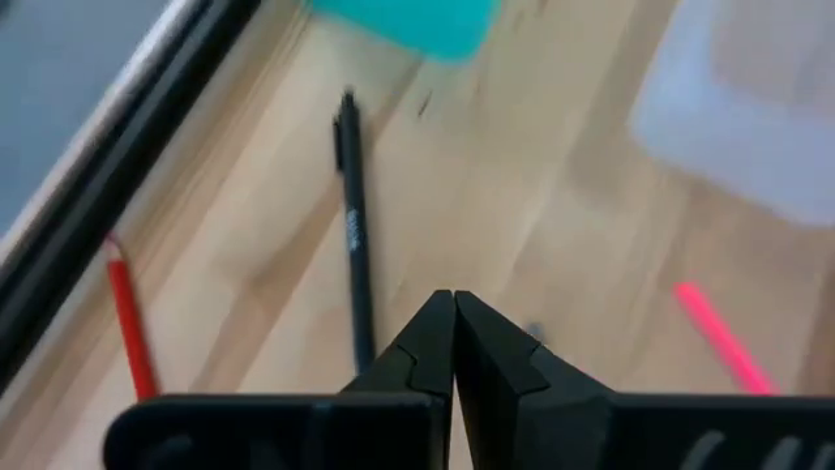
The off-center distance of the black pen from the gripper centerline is 0.048 m to the left.
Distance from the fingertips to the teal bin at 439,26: 0.175 m.
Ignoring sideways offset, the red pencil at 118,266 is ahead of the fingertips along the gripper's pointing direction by 0.088 m.
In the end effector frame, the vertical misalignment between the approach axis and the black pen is 0.037 m up.
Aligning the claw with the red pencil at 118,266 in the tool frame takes 0.156 m to the left and 0.026 m down.
